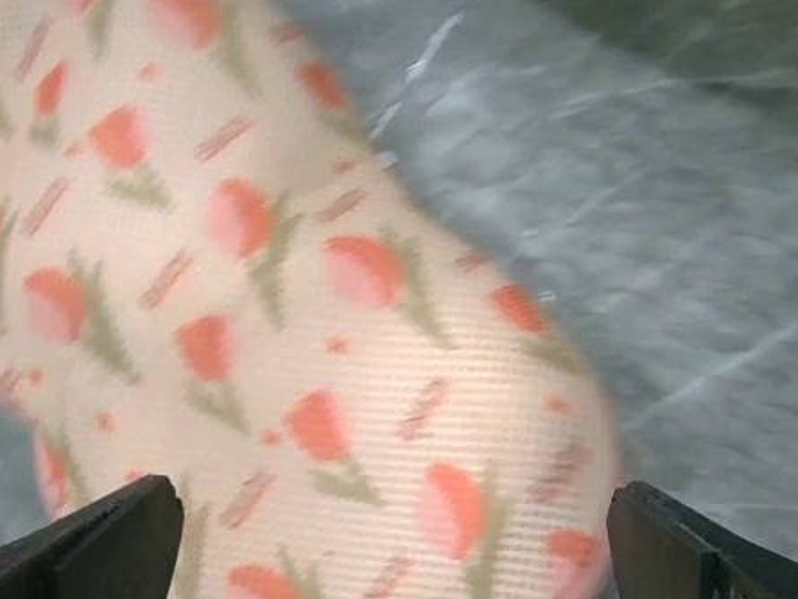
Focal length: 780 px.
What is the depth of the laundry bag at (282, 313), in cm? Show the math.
Actual size ≈ 16.1 cm
Edges: (39, 468), (432, 218)
Apparent size = sqrt((432 - 39)^2 + (468 - 218)^2) = 466 px
Depth = focal length * actual size / apparent size = 780 * 16.1 / 466 = 26.9 cm
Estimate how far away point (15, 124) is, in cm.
27.8
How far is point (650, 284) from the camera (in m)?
0.27
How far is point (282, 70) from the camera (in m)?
0.28
